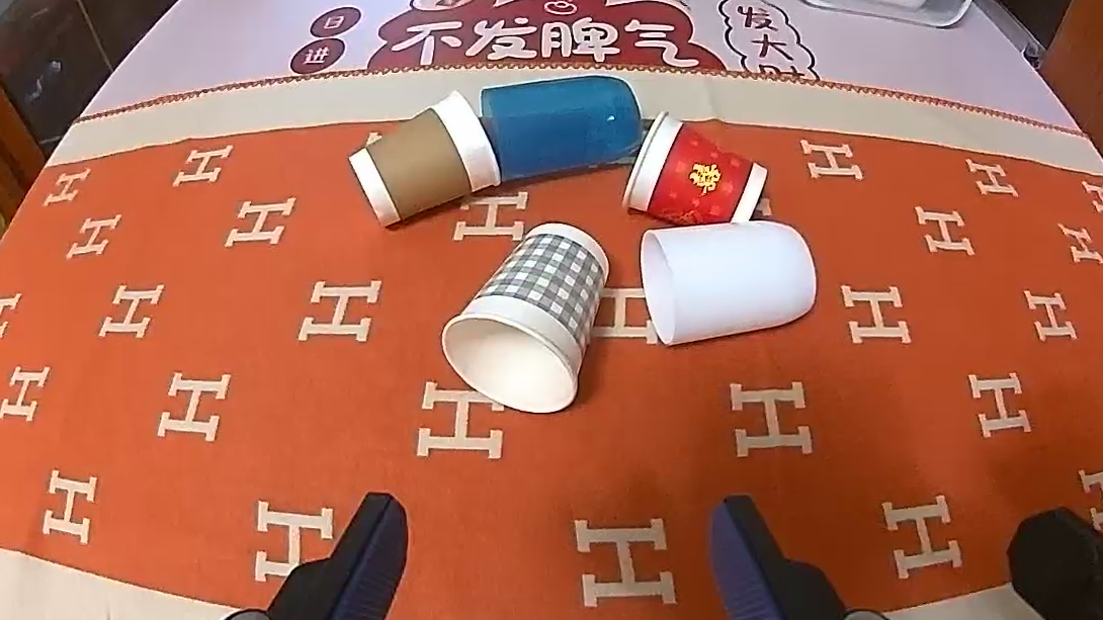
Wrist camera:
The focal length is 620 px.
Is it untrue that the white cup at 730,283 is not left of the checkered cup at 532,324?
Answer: No.
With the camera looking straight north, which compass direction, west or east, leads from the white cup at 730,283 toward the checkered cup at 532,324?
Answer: West.
